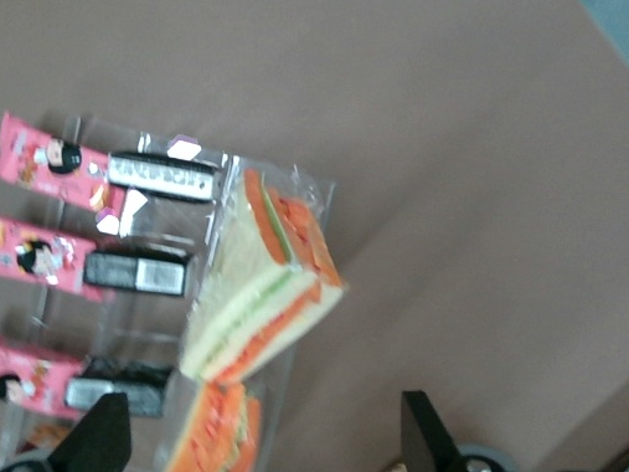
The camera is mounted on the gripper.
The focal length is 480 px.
[request] Please determine how far apart the twin at x=269, y=276 and point x=161, y=252 are. No need to be exact.
[reply] 15cm.
[request] Please determine how far apart point x=179, y=76 and point x=561, y=99 are. No need to be exact.
[reply] 39cm.
[request] Please determine how far apart the sandwich at x=209, y=456 and point x=227, y=42 are. No need to be exact.
[reply] 37cm.
[request] Please determine how far apart point x=369, y=372 and point x=452, y=258 are. No need to be exact.
[reply] 15cm.
[request] By how much does the camera's distance to point x=227, y=42 exceed its distance to the sandwich at x=209, y=456? No need to be exact.
[reply] 17cm.
[request] From where the camera stands, is point x=179, y=76 or the twin at x=269, y=276 closer?
[reply] The twin at x=269, y=276.
[request] Please tell me the depth of point x=161, y=252 as seen from the camera. No need to be exact.
[reply] 36cm.
[request] From this vantage point, how far off is point x=412, y=417? No need to be exact.
[reply] 12cm.
